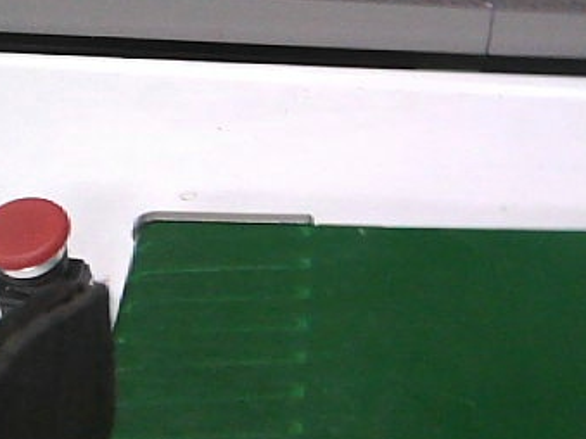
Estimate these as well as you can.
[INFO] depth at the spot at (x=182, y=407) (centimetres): 34
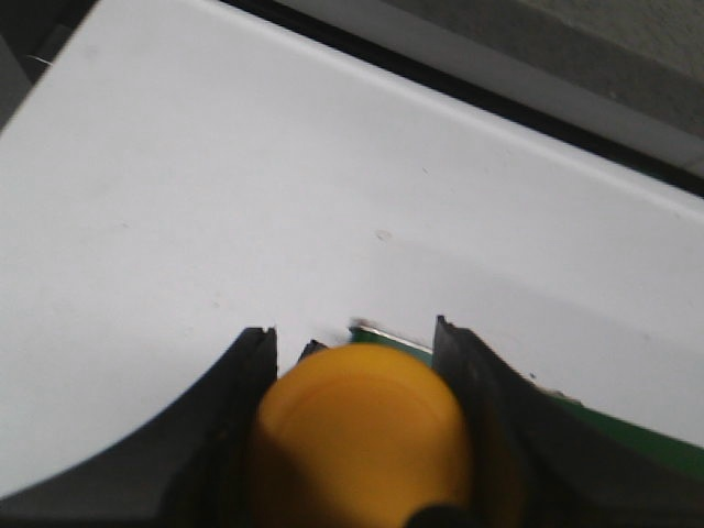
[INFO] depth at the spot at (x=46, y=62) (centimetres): 35
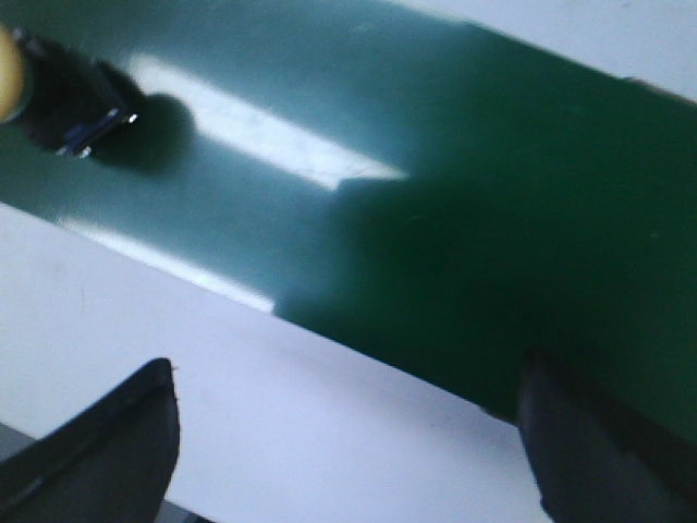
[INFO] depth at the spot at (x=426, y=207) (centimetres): 22
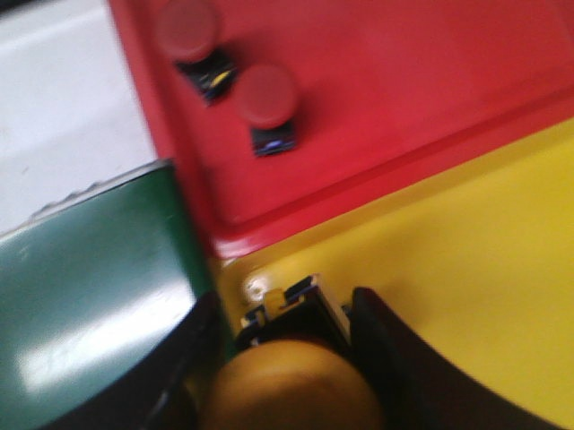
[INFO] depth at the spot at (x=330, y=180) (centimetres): 32
